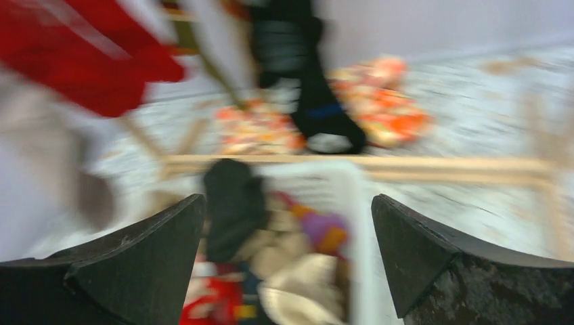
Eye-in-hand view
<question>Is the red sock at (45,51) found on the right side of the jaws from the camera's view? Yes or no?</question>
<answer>no</answer>
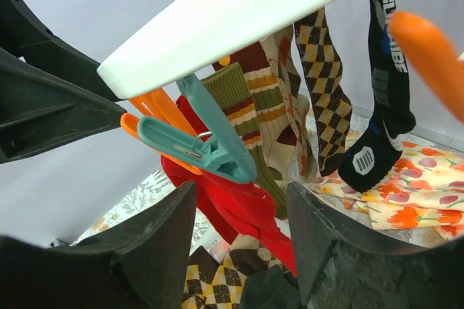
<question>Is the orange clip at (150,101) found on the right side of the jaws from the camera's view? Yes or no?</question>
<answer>no</answer>
